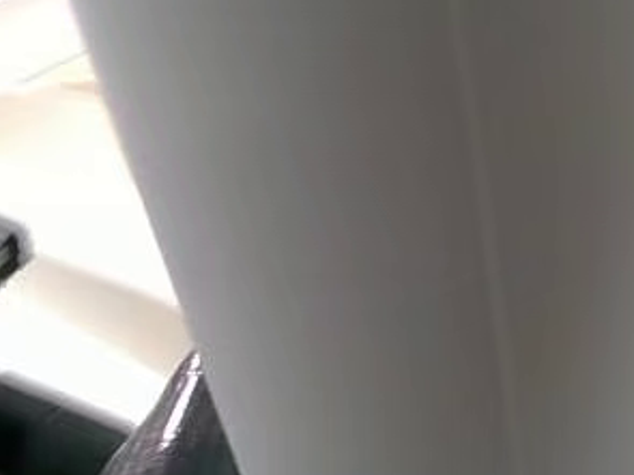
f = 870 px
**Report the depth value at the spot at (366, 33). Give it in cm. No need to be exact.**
It's roughly 5 cm from the lens.

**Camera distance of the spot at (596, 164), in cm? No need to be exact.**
About 5 cm from the camera.

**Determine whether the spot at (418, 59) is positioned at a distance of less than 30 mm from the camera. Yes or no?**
no

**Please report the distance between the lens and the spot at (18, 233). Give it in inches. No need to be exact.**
Maybe 7 in.

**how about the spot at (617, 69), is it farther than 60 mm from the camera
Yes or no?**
no

